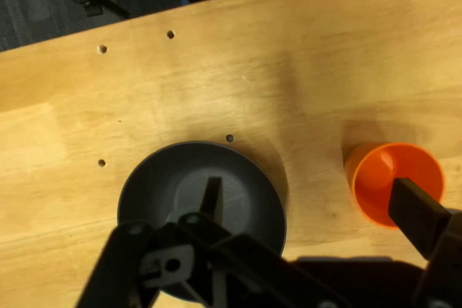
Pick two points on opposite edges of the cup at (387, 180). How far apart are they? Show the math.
Real size: about 8.5 cm
Edge pixels: (355, 199), (431, 155)
Size in pixels = sqrt((431 - 355)^2 + (199 - 155)^2) = 88 px
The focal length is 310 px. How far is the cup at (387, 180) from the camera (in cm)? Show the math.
Depth = focal length * real size / size in pixels = 310 * 8.5 / 88 = 29.9 cm
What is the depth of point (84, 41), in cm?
36.2
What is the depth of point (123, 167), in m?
0.383
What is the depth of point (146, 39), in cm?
35.5
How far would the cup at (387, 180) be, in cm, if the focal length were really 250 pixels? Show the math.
Depth = focal length * real size / size in pixels = 250 * 8.5 / 88 = 24.1 cm
